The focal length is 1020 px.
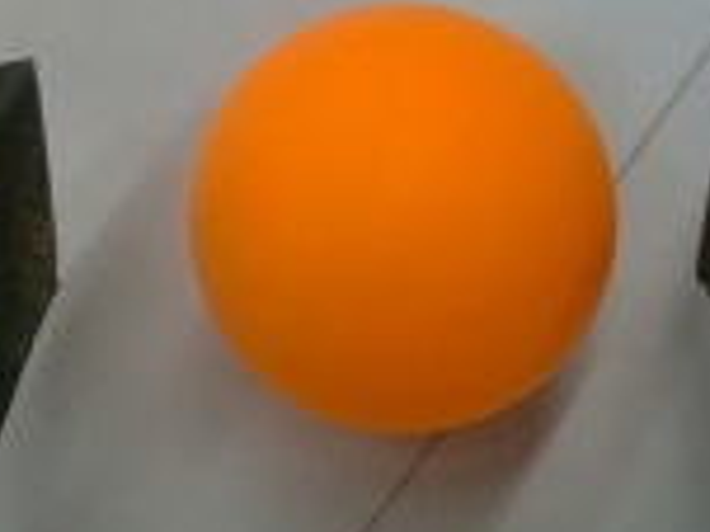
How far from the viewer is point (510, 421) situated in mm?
116

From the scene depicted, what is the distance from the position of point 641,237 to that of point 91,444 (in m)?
0.07

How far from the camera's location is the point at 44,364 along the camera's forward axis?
114 millimetres

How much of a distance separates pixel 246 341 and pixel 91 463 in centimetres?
3.3

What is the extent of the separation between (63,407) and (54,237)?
0.062ft

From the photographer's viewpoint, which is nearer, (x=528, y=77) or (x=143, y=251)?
(x=528, y=77)

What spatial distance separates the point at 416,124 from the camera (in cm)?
8.2

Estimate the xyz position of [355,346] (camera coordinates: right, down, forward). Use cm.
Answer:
(0.0, 0.6, 8.4)

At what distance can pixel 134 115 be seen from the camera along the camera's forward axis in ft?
0.40

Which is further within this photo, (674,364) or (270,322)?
(674,364)

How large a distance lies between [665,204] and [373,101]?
54 millimetres

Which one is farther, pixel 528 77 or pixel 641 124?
pixel 641 124

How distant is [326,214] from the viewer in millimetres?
81

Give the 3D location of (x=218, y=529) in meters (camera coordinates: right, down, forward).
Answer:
(-0.015, 0.028, 0.111)

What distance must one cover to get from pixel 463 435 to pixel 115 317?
4.1cm

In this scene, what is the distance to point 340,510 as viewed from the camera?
112 mm

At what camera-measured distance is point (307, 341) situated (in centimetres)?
8.5

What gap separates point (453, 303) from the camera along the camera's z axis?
83mm

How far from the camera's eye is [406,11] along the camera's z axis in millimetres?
90

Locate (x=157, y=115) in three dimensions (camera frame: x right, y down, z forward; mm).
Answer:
(-24, -18, 122)

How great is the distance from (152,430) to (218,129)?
0.04 metres
